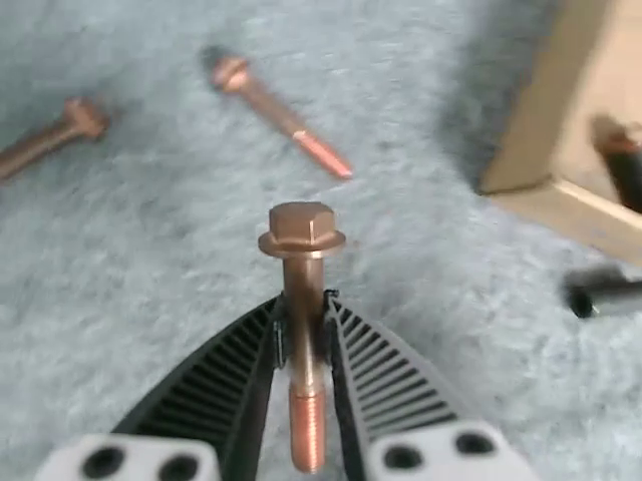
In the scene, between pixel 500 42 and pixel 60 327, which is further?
pixel 500 42

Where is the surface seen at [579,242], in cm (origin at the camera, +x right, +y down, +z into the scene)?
(13.2, 0.1, 23.2)

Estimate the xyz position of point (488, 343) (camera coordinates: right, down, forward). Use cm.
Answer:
(8.3, 5.2, 22.5)

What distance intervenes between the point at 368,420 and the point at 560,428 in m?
0.193

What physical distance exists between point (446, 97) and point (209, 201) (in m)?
0.126

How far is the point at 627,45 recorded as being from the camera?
0.768 feet

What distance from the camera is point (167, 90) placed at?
0.206 m

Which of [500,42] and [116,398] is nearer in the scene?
[116,398]

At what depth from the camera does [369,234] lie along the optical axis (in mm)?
218

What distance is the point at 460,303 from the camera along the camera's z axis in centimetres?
22.3

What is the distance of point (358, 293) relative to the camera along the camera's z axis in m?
0.217

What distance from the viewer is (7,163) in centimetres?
18.9

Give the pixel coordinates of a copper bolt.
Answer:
(302,250)

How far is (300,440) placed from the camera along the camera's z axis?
12.8 cm

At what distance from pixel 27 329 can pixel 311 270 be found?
6.04 inches

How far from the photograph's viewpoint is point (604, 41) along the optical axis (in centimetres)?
17.7

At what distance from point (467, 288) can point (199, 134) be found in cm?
14.8
